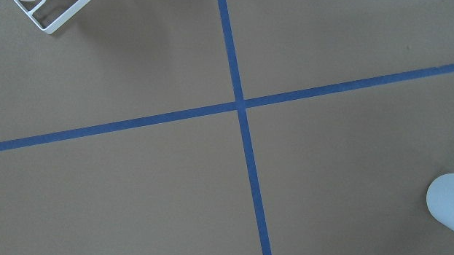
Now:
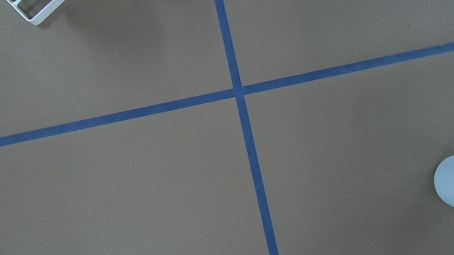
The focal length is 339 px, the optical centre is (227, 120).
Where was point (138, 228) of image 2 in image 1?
[138, 232]
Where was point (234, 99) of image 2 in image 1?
[235, 112]
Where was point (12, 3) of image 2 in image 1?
[27, 12]
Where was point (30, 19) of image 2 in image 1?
[44, 28]
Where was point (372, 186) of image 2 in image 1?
[366, 200]
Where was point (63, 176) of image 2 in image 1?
[69, 180]
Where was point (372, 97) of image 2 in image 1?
[369, 115]
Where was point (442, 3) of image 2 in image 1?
[440, 26]
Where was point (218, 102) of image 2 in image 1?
[221, 114]
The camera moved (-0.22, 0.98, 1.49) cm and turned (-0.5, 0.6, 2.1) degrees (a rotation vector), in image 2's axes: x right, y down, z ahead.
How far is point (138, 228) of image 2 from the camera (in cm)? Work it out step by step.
Same point in image 1: (138, 232)
Lens distortion: small
With the camera's turn undone = (138, 232) rotated by (0.5, -0.6, -2.1) degrees = (139, 232)
Shift in y = 232 − 228 = 4 px, too small to triangulate
Depth ≈ 37.2 cm
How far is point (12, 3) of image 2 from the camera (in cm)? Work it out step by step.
Same point in image 1: (27, 12)
Lens distortion: small
With the camera's turn undone = (27, 12) rotated by (0.5, -0.6, -2.1) degrees = (18, 16)
Shift in y = 16 − 3 = 13 px
Pixels from centre = 16 − 120 = -104 px
Depth = (focal length × move down − pixels from centre × move ahead) ÷ shift = (339 × 0.98 − (-104) × 1.49) ÷ 13 = (332.22 − (-154.96)) ÷ 13 = 487.18 ÷ 13 = 37.5 cm
